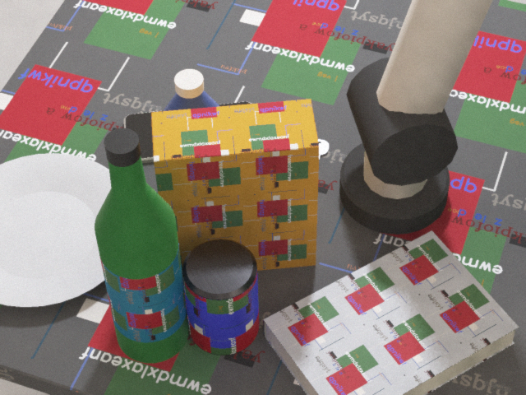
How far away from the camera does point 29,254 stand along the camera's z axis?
1302 mm

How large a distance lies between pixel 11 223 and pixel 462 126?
0.546 metres

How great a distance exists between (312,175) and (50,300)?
0.314 meters

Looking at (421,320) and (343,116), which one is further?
(343,116)

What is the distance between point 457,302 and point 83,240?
41.8 cm

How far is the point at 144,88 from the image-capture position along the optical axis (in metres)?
1.468

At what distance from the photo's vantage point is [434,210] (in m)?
1.302

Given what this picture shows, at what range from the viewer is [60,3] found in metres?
2.765

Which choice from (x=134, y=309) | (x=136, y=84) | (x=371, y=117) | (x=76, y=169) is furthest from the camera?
(x=136, y=84)

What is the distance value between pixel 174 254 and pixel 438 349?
0.288 metres

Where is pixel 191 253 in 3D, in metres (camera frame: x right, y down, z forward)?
(-0.071, 0.056, 1.167)

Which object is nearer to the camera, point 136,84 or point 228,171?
point 228,171

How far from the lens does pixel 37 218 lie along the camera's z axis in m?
1.334

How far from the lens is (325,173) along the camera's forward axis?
1.375 m

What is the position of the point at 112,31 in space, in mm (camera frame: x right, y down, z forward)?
(-197, -217, 1535)

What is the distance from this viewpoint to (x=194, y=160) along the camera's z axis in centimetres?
113.6

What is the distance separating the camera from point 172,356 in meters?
1.218
